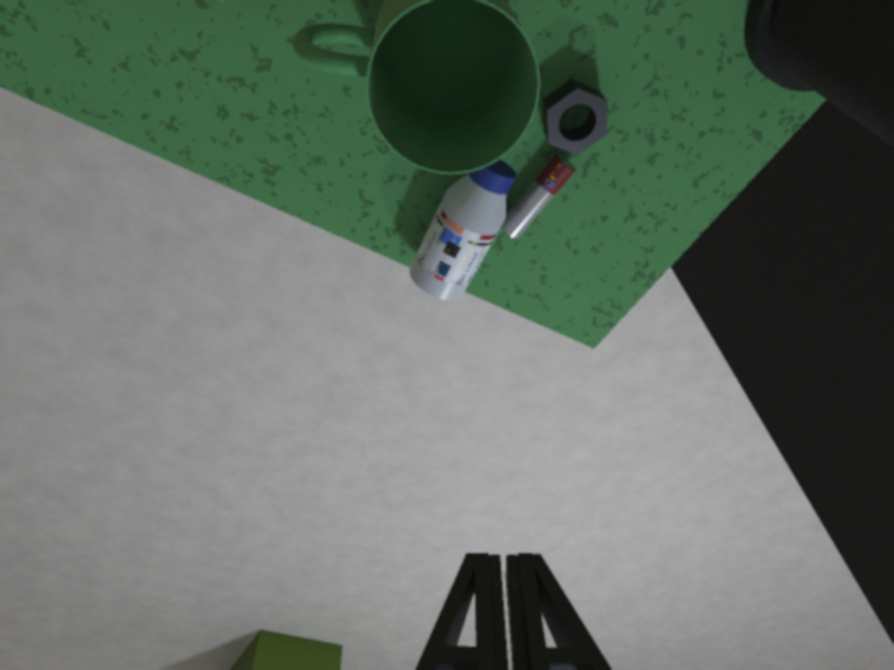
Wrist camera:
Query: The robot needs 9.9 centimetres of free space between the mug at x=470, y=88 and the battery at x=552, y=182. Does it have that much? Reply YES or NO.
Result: NO
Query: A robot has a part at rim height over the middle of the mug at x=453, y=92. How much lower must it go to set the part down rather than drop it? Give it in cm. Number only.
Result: 8.9
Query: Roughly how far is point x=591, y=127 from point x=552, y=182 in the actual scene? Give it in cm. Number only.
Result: 4.3
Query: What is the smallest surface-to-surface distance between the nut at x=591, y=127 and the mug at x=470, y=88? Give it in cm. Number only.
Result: 3.1
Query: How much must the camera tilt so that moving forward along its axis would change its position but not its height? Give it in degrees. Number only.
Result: 50
